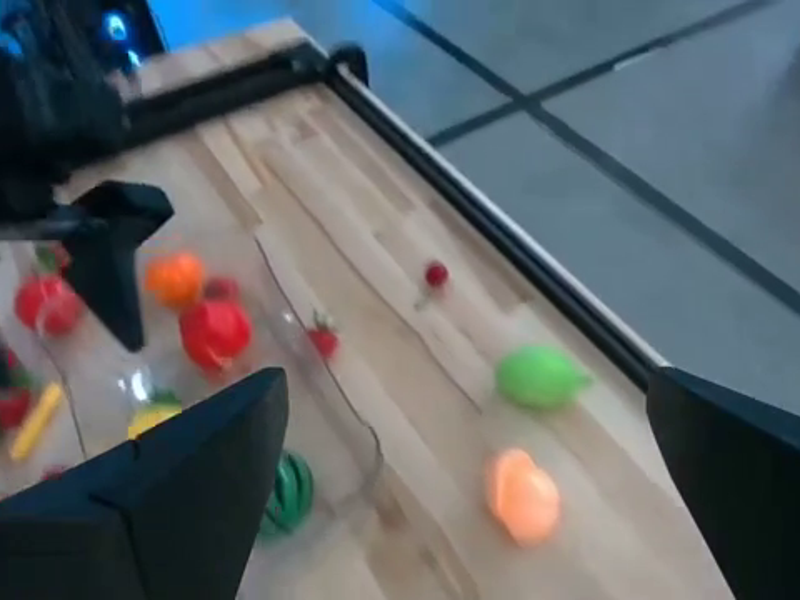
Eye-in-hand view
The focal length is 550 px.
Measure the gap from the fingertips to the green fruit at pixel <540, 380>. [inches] 13.6 in
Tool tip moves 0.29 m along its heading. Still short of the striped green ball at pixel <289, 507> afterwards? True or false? False
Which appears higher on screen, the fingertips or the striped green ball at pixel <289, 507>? The fingertips
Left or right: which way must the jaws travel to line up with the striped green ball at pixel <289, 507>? Left
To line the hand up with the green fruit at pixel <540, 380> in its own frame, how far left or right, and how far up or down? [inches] Right by 3.0 in, down by 6.4 in
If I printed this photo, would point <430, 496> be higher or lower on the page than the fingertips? Lower
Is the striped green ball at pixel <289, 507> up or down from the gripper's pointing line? Down
